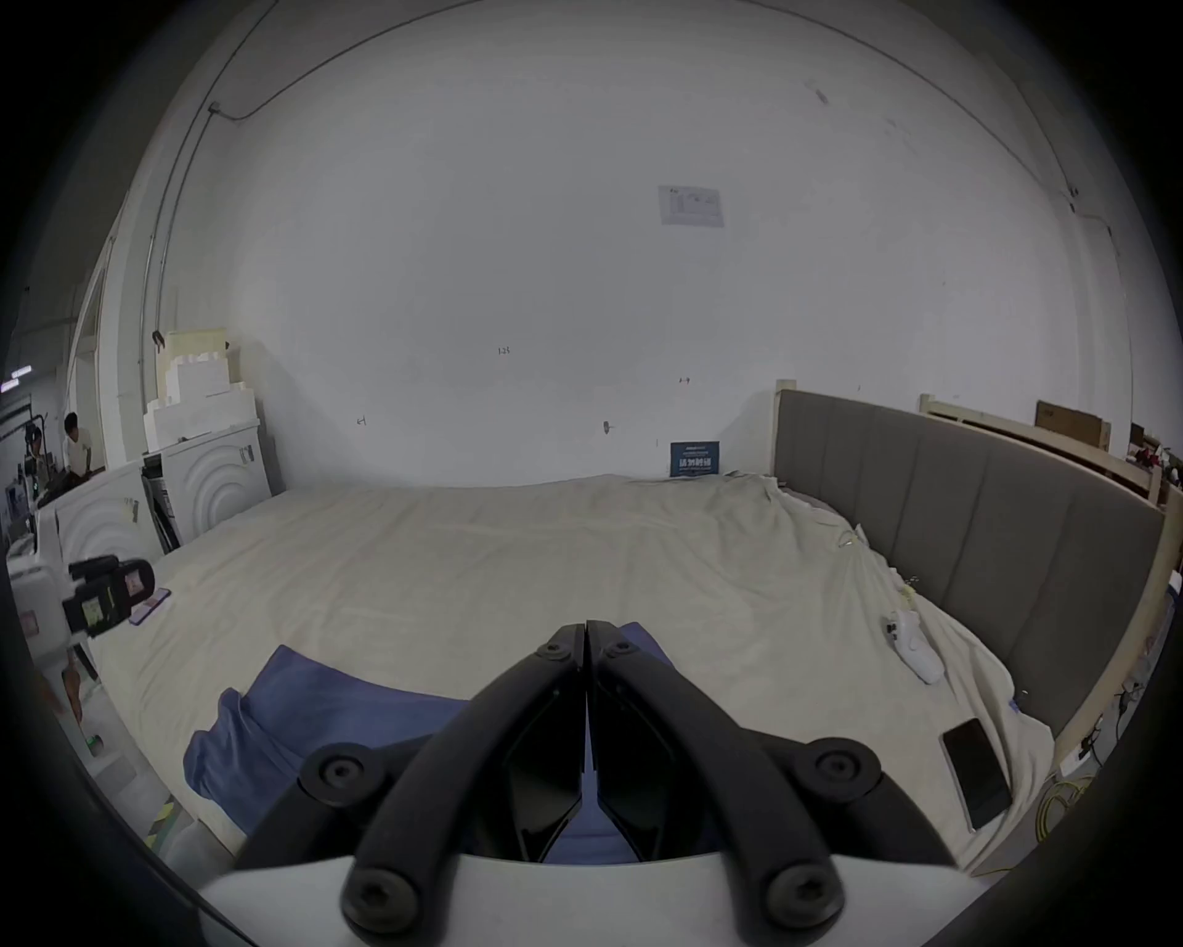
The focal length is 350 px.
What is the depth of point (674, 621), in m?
0.48
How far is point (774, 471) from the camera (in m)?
1.06
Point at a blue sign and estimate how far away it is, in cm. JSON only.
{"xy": [692, 459], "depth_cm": 119.2}
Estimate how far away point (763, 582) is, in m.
0.53
